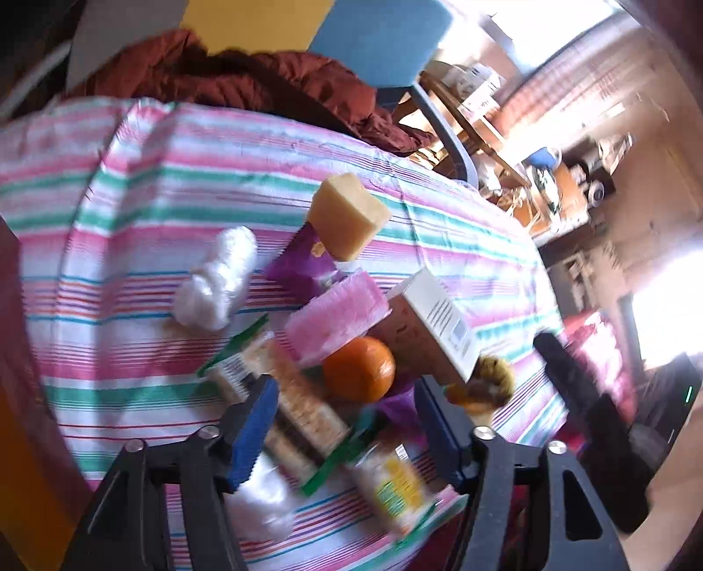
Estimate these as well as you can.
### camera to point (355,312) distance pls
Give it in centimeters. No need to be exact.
16 cm

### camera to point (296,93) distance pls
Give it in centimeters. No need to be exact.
31 cm

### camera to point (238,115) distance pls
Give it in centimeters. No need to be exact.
24 cm

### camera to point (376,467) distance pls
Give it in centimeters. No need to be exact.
17 cm

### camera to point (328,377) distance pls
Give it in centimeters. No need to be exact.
18 cm

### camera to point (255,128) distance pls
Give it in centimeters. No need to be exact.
25 cm

